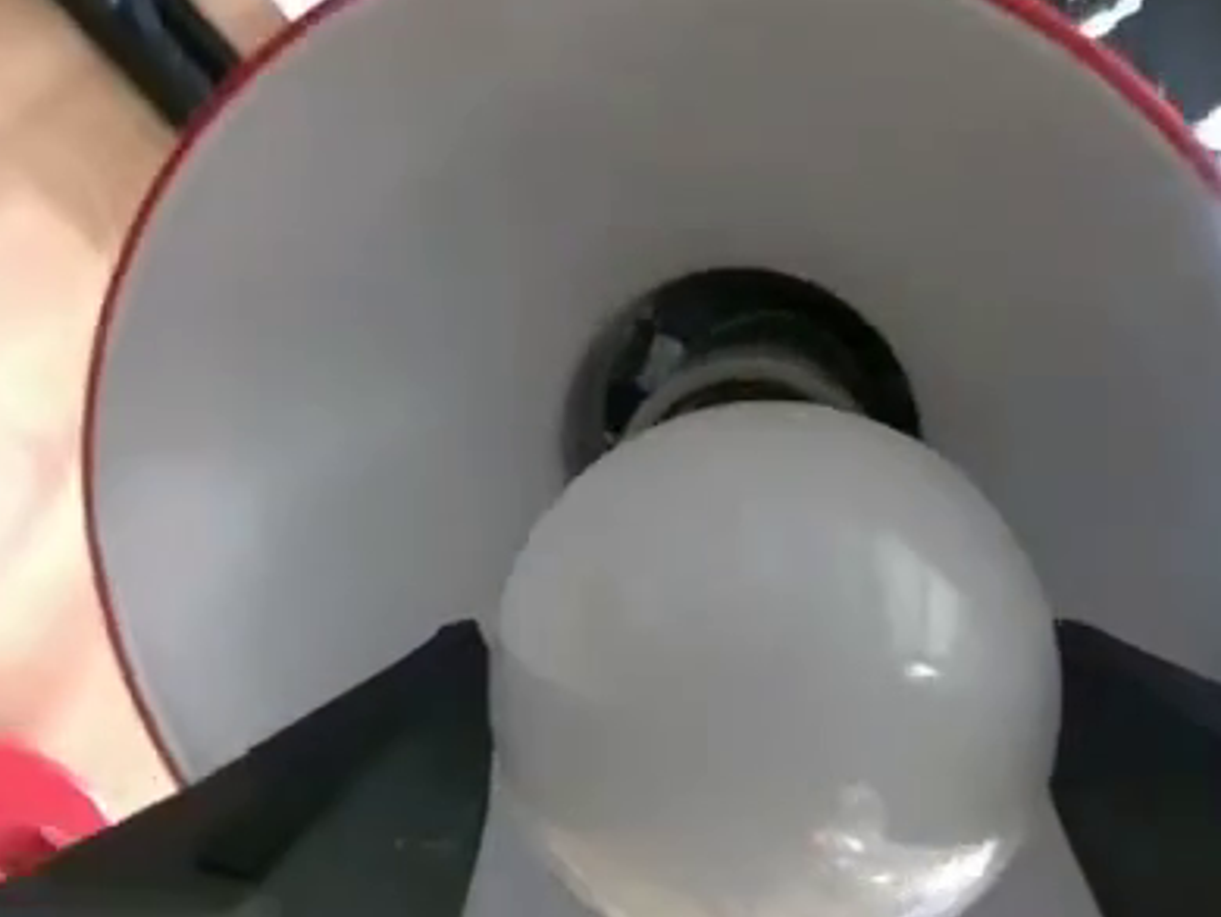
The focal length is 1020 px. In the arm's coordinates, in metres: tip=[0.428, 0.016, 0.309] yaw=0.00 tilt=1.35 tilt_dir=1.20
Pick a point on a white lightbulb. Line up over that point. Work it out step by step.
White lightbulb: at (771, 677)
Going straight down, the gripper lands at: (771, 664)
Error right in the image ≈ -0.014 m
Error up in the image ≈ -0.012 m
Image right, in the arm's axes = (cos(yaw), sin(yaw)) = (cos(0.00), sin(0.00)) = (1.000, 0.000)
Image up, in the arm's axes = (-sin(yaw), cos(yaw)) = (0.000, 1.000)
Move = error right × image right + error up × image up = -0.014 × (1.000, 0.000) + (-0.012) × (0.000, 1.000) = (-0.014, -0.012) m
New position = tip + move = (0.428, 0.016) + (-0.014, -0.012) = (0.414, 0.004) m
Length of the move = √((-0.014)² + (-0.012)²) = 0.018 m
Lined up before the move (within 0.02 m)? 0.018 < 0.02, so yes
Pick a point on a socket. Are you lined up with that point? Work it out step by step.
Socket: at (734, 364)
Going straight down, the gripper lands at: (771, 664)
Error right in the image ≈ -0.004 m
Error up in the image ≈ 0.047 m
Image right, in the arm's axes = (cos(yaw), sin(yaw)) = (cos(0.00), sin(0.00)) = (1.000, 0.000)
Image up, in the arm's axes = (-sin(yaw), cos(yaw)) = (0.000, 1.000)
Move = error right × image right + error up × image up = -0.004 × (1.000, 0.000) + 0.047 × (0.000, 1.000) = (-0.004, 0.047) m
New position = tip + move = (0.428, 0.016) + (-0.004, 0.047) = (0.424, 0.063) m
Length of the move = √((-0.004)² + 0.047²) = 0.047 m
Lined up (within 0.02 m)? 0.047 ≥ 0.02, so no
